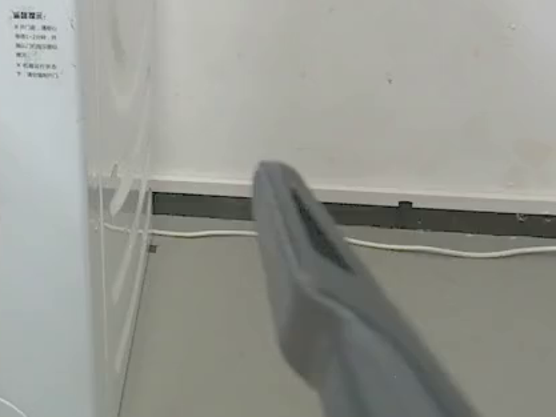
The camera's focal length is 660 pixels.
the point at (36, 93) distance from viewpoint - 41.1 cm
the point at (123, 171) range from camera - 62.7 cm
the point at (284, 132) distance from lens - 100.8 cm
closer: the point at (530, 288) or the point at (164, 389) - The point at (164, 389)
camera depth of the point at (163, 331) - 85.4 cm
